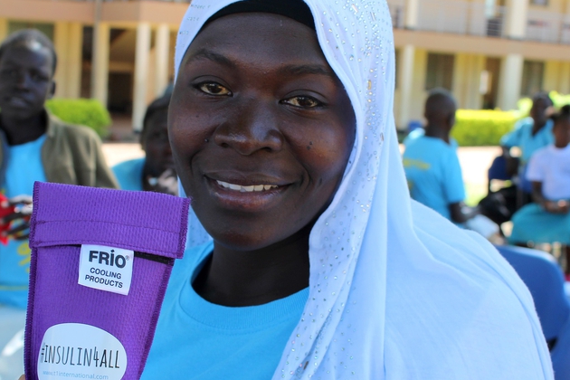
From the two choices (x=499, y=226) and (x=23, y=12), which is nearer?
(x=499, y=226)

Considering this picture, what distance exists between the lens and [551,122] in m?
8.86

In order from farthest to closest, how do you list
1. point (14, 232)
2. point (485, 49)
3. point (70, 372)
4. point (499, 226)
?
point (485, 49), point (499, 226), point (14, 232), point (70, 372)

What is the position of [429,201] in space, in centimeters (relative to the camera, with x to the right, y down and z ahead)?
(112, 9, 617)

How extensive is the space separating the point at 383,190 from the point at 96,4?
63.0ft

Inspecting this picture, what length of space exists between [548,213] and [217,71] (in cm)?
633

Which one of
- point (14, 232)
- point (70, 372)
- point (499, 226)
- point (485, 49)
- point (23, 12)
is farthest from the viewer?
point (485, 49)

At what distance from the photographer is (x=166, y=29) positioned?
18.8 m

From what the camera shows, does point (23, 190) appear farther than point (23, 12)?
No

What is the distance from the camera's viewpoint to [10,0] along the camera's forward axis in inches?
717

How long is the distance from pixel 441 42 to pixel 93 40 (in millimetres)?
9782

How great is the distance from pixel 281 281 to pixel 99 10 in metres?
19.1

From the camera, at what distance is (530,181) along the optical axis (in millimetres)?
7622

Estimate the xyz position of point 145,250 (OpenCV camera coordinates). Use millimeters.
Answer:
(-189, 81, 1053)

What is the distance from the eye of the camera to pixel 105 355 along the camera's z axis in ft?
3.37

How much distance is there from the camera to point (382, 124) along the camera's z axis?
1392mm

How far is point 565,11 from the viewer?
26556 mm

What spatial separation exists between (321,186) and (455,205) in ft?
16.1

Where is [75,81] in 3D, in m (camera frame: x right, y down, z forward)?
(-5.53, -2.85, 20.57)

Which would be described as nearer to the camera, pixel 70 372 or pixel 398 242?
pixel 70 372

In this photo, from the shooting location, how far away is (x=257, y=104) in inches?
52.5

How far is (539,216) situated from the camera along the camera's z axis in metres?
7.18

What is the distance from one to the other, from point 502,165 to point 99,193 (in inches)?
340
